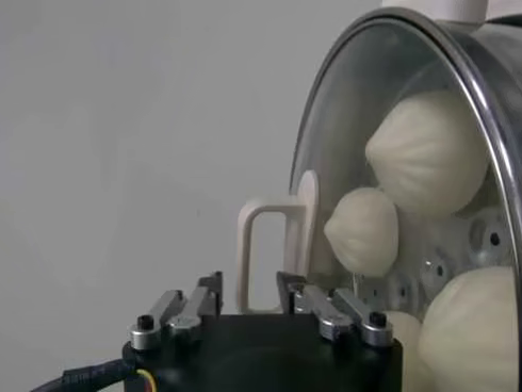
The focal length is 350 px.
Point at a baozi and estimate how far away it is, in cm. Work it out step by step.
Pixel: (426, 149)
Opposite edges: (402, 100), (454, 213)
Size in pixels = √((454 − 402)² + (213 − 100)²) = 124 px
Real size ≈ 7.6 cm
Depth = focal length × real size / size in pixels = 350 × 7.6 / 124 = 21.5 cm
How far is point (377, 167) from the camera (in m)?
0.23
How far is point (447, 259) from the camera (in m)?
0.23
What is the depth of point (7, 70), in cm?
52.3
